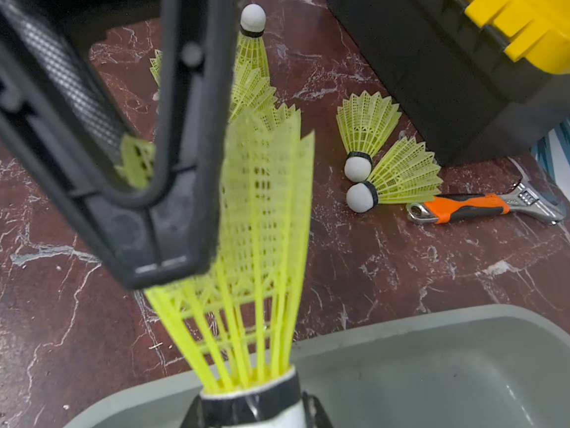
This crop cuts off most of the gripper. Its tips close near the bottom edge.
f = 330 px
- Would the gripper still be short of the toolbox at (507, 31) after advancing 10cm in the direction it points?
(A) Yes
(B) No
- (A) Yes
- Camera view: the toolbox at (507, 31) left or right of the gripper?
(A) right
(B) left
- (A) right
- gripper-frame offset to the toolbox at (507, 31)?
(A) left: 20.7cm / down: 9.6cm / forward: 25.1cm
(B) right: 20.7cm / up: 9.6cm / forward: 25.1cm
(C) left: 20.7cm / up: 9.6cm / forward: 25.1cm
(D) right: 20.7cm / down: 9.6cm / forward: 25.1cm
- (B) right: 20.7cm / up: 9.6cm / forward: 25.1cm
